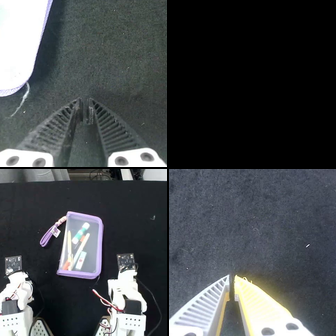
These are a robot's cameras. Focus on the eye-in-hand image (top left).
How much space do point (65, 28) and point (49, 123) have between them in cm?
9.6

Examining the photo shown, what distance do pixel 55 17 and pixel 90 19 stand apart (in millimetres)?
34

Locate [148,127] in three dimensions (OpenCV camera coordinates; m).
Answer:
(0.059, 0.040, 0.143)

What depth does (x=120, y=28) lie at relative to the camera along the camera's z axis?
15.7 centimetres

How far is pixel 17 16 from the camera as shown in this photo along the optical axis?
0.156 metres

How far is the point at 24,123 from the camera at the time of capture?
0.149 m

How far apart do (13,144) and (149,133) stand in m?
0.120

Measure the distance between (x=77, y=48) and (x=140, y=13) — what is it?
73 mm

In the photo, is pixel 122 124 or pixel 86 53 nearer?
pixel 122 124

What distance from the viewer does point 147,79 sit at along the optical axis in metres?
0.149

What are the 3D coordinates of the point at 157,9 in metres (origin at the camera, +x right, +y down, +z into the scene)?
(0.075, -0.075, 0.158)

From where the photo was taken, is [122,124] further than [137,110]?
No

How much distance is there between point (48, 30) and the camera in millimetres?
159

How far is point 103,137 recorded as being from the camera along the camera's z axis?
93mm

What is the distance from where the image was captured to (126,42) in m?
0.154

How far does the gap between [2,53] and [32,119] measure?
2.54 inches

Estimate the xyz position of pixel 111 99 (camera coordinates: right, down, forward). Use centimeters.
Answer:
(2.6, 1.5, 14.8)

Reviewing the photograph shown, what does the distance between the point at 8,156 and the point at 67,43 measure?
0.108 m

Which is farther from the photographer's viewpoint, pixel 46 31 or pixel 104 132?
pixel 46 31

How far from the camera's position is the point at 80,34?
0.157 m

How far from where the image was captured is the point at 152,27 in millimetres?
155
